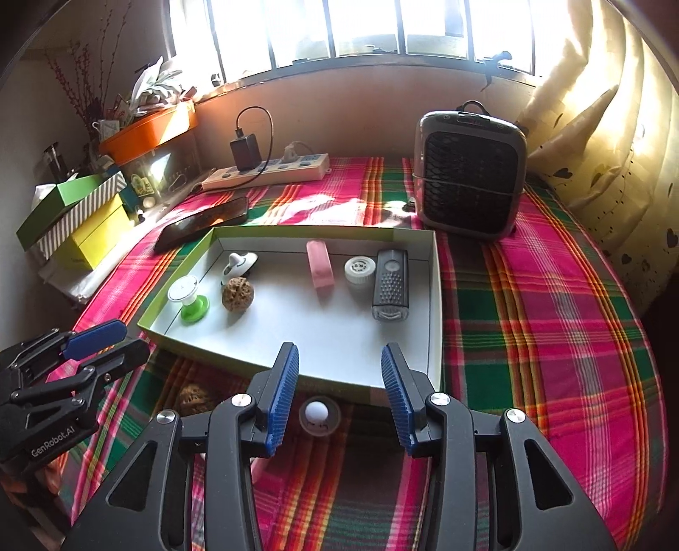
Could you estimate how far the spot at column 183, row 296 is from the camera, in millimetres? 202 mm.
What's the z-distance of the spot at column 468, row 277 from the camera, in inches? I'd estimate 8.9 in.
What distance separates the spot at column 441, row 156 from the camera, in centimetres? Roughly 21.6 cm.
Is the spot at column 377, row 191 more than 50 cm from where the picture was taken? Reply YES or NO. NO
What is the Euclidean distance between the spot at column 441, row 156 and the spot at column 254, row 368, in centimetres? About 24.1 cm apart.
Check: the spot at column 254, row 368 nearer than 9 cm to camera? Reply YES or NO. NO
